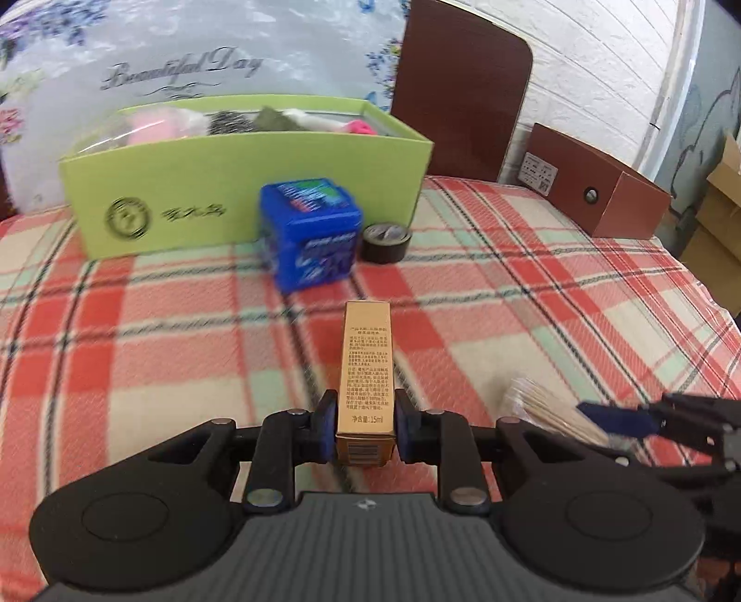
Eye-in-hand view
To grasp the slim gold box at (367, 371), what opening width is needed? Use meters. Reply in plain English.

The slim gold box at (367, 371) has a width of 0.021 m.

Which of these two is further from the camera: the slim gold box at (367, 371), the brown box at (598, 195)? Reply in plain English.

Between the brown box at (598, 195) and the slim gold box at (367, 371), the one that lies farther from the camera is the brown box.

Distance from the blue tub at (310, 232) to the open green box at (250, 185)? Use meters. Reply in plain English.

The open green box at (250, 185) and the blue tub at (310, 232) are 0.066 m apart.

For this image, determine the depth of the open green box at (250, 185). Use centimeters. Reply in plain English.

The depth of the open green box at (250, 185) is 21.8 cm.

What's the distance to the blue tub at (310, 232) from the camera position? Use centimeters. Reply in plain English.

The blue tub at (310, 232) sits 19.6 cm from the camera.

